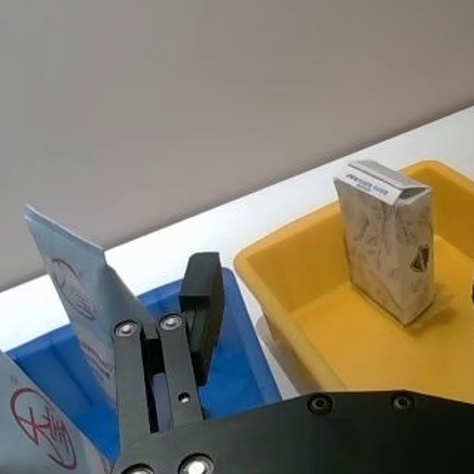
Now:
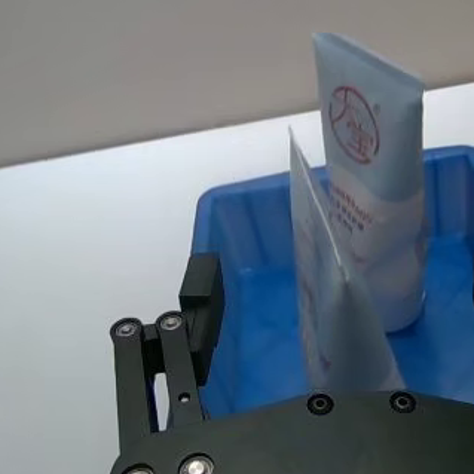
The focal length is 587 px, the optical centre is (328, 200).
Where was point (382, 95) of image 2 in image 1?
[81, 263]
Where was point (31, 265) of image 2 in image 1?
out of view
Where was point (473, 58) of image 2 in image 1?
[240, 173]
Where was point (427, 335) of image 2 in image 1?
hidden
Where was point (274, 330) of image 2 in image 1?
out of view
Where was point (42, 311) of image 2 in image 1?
out of view
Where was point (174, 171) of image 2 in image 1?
out of view
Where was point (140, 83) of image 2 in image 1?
out of view
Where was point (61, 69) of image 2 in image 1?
out of view
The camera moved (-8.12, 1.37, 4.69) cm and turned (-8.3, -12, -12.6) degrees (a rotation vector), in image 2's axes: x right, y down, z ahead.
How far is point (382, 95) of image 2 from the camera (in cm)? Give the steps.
Same point in image 1: (81, 263)
Lens distortion: small
Without the rotation = (81, 263) rotated by (8.3, 12, 12.6) degrees = (217, 138)
Parallax in x = 217 − 382 = -165 px
Pixels from centre = 217 − 328 = -111 px
Depth = (focal length × move right − pixels from centre × move ahead) ÷ parallax = (587 × (-8.12) − (-111) × 4.69) ÷ (-165) = (-4766.44 − (-520.59)) ÷ (-165) = -4245.85 ÷ (-165) = 25.7 cm
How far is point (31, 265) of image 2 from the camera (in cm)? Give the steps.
Same point in image 1: out of view, so can't triangulate
Depth ≈ 42.1 cm
